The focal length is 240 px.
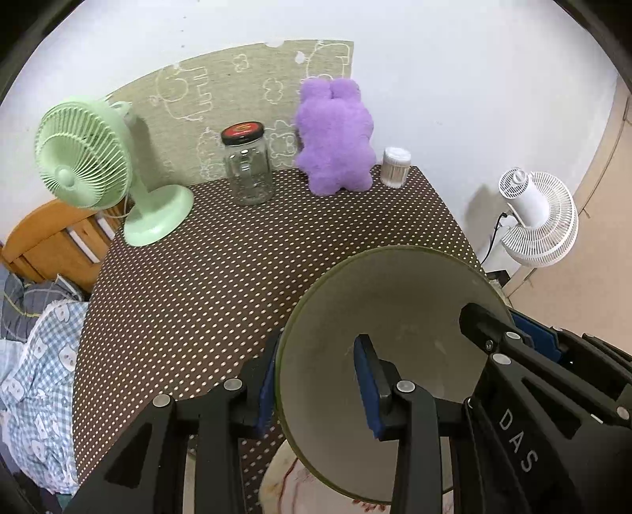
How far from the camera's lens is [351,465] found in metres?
0.083

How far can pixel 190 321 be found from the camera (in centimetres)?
28.8

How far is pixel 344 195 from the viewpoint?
0.428m

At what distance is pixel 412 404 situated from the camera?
0.205ft

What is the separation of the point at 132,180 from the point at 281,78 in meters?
0.321

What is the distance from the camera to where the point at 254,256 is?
13.72 inches

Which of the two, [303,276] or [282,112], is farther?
[282,112]

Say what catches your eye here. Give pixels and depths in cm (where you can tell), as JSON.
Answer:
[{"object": "large pale bowl", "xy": [399, 316], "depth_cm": 12.7}, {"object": "small cotton-swab tub", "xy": [395, 166], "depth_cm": 40.5}, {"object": "table", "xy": [237, 285], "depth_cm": 32.0}, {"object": "white fan", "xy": [537, 222]}, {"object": "glass jar", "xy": [249, 166]}, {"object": "green fan", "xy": [87, 158]}]

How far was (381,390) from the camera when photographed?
0.234 ft

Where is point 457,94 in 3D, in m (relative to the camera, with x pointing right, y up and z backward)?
(0.306, 0.397, -0.357)

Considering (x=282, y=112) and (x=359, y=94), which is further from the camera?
(x=282, y=112)

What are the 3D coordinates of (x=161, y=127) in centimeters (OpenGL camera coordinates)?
(-31.4, 29.4, -34.3)

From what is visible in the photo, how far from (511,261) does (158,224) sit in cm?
150.1

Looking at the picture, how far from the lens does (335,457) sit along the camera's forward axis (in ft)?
0.275

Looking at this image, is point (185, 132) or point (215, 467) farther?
point (185, 132)

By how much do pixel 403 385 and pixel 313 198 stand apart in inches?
15.55

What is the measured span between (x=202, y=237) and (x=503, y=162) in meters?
0.803

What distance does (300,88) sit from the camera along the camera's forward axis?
0.350 meters
